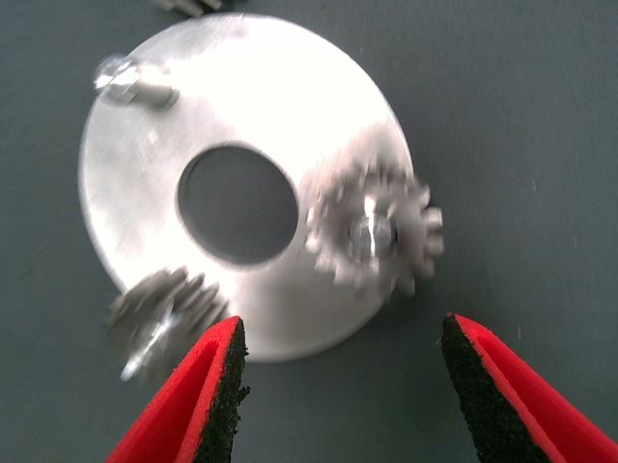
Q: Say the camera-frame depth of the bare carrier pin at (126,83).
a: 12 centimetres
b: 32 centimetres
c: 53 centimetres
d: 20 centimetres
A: a
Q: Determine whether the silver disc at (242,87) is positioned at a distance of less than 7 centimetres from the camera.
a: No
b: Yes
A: a
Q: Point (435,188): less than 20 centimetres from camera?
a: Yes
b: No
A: a
